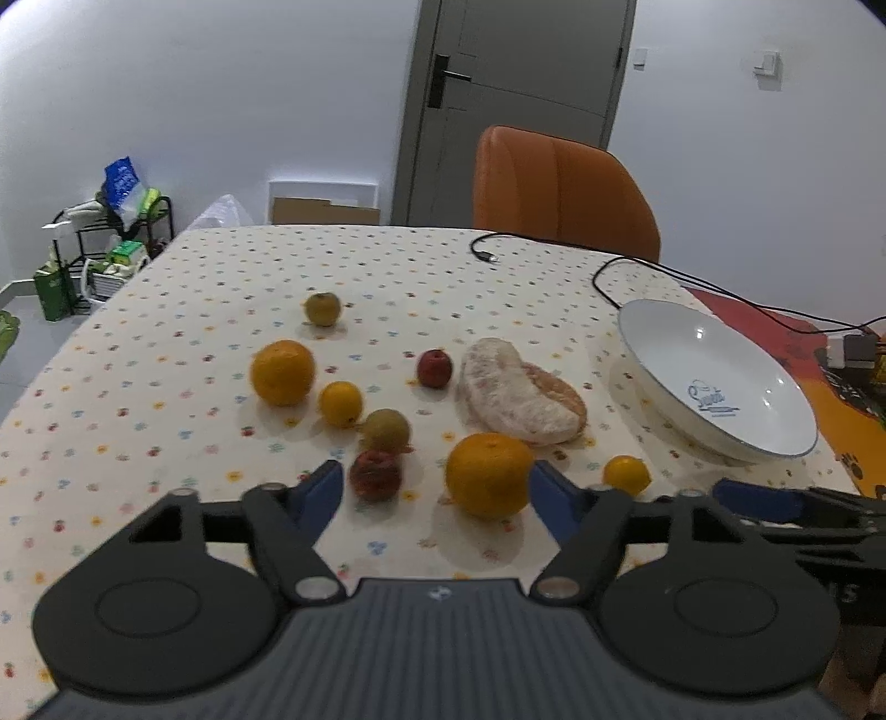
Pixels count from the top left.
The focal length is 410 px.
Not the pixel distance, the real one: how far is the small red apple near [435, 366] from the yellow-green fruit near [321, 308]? Straight-line distance, the small red apple near [435, 366] to the yellow-green fruit near [321, 308]: 10.1 centimetres.
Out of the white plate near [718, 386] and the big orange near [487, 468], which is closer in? Of the two, the white plate near [718, 386] and the big orange near [487, 468], the one nearest the camera is the big orange.
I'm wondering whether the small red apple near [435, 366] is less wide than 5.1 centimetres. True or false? True.
